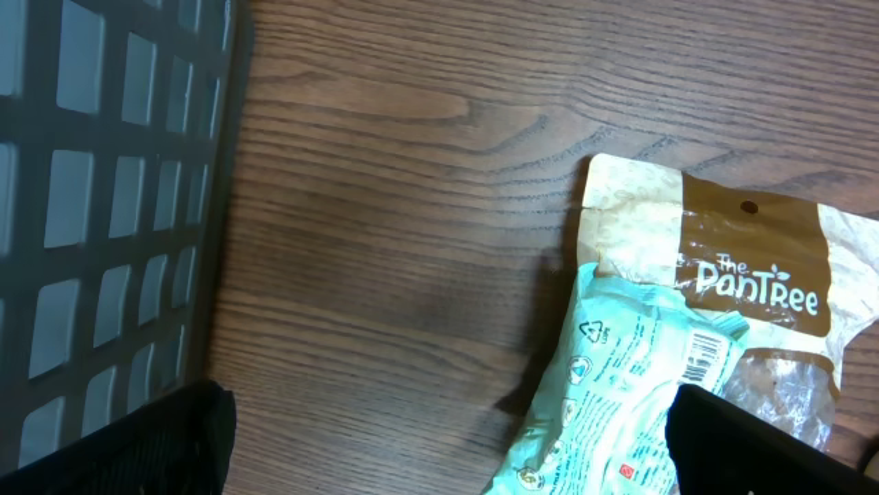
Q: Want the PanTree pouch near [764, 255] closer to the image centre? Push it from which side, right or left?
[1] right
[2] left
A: 1
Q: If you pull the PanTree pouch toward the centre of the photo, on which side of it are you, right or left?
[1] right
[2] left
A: 2
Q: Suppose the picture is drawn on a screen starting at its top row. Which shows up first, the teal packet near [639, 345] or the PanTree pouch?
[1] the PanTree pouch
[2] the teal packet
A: 1
